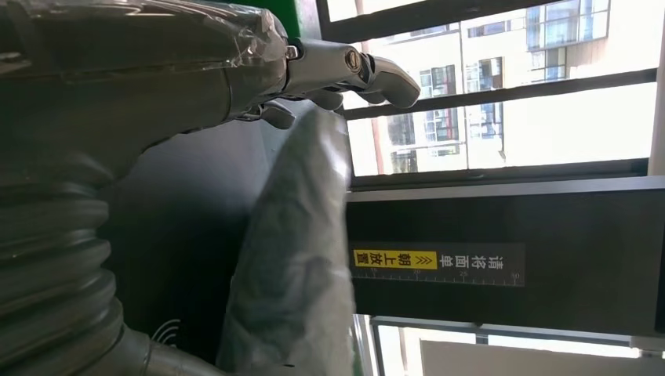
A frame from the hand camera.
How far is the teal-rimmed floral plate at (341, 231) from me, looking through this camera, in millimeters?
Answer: Not in this picture
